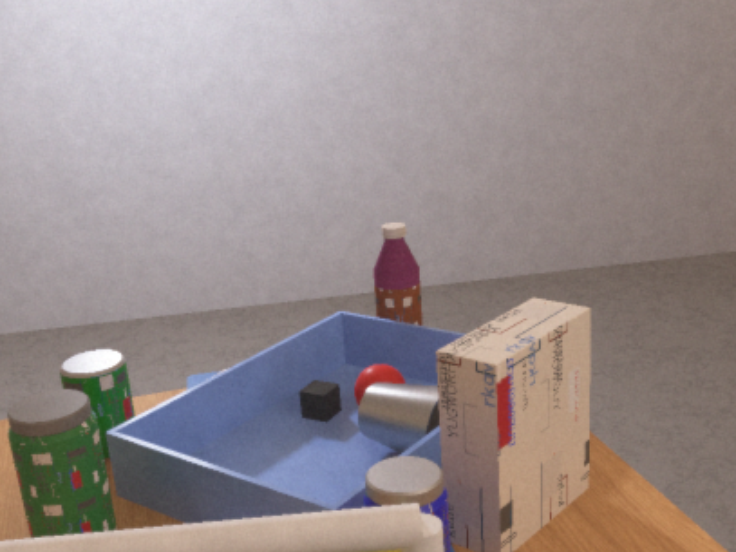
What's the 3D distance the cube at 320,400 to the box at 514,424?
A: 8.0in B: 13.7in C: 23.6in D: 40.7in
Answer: B
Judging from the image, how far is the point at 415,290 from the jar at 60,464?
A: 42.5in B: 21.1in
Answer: B
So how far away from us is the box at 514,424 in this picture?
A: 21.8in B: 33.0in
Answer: B
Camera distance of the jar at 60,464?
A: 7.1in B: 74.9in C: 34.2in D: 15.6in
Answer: C
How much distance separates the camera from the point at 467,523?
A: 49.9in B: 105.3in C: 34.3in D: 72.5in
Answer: C
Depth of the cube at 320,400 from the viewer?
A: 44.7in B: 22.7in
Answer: A
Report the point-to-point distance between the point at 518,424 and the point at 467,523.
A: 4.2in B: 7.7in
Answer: A
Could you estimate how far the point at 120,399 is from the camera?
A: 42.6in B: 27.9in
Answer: A
